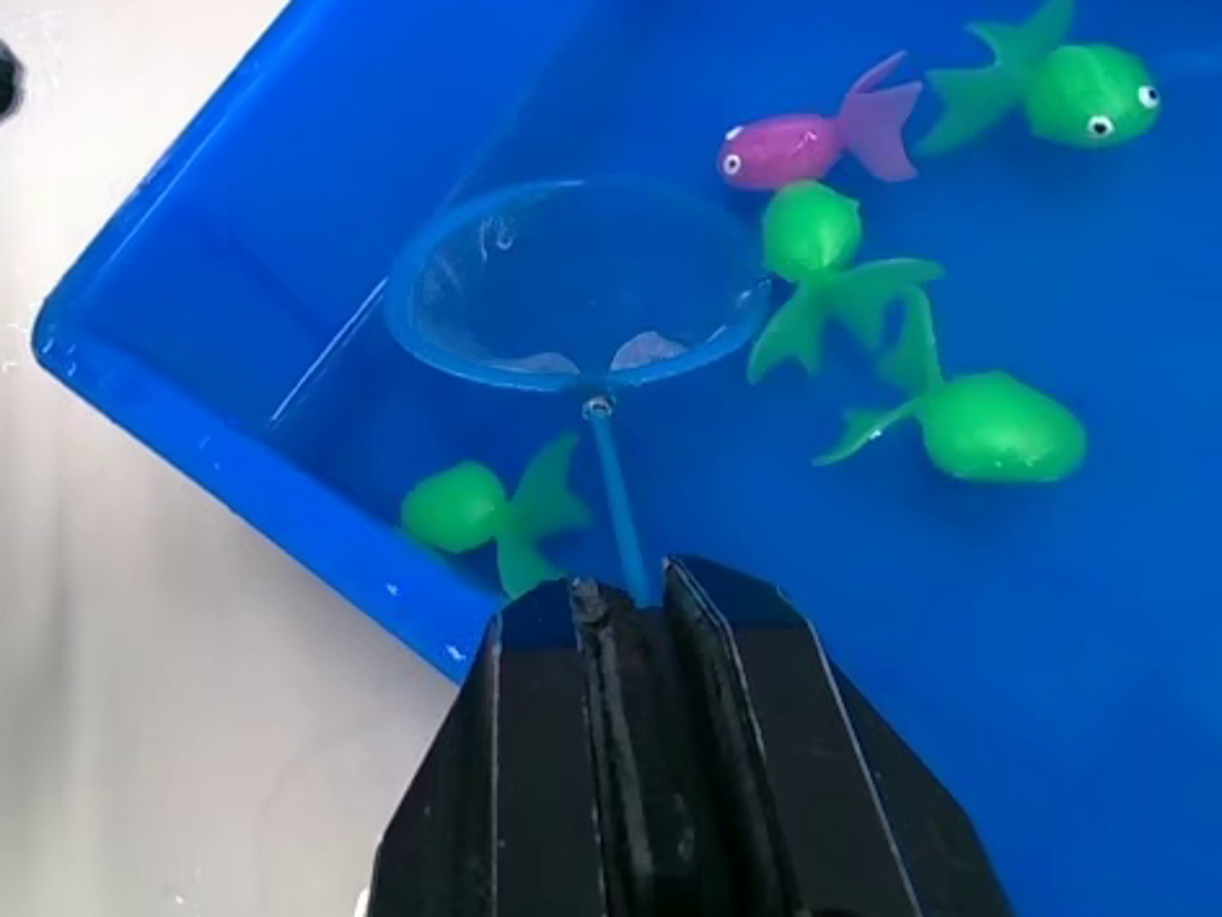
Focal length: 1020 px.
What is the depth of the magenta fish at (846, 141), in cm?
19.4
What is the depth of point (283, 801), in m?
0.213
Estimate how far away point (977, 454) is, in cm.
15.4
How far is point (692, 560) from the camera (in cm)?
8.8
